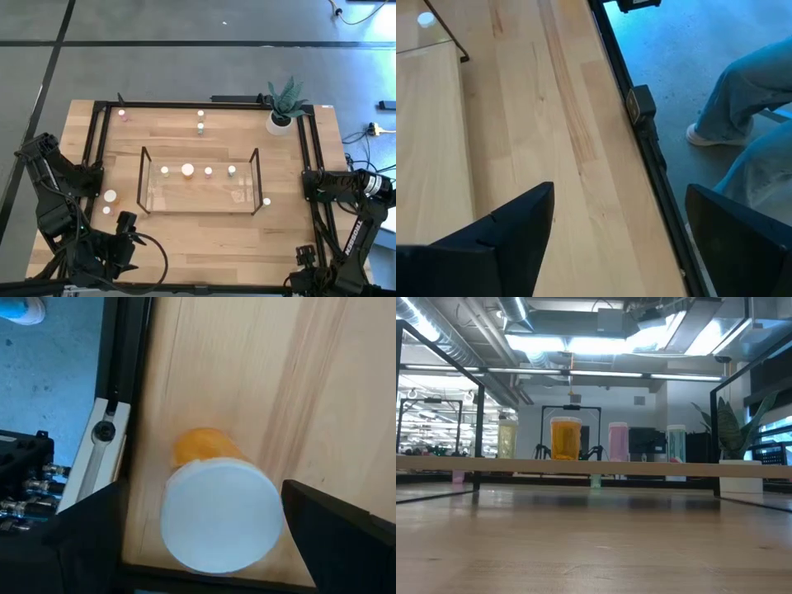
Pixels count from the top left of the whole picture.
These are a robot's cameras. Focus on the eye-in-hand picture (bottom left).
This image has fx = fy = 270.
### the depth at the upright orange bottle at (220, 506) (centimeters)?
By my estimate, the upright orange bottle at (220, 506) is 9.4 centimeters from the camera.

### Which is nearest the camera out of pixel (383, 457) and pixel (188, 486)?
Between pixel (383, 457) and pixel (188, 486), the one more in the foreground is pixel (188, 486).

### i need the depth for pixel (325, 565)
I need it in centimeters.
The camera is separated from pixel (325, 565) by 8.2 centimeters.

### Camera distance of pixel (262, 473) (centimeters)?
The estimated depth of pixel (262, 473) from the camera is 9.3 centimeters.

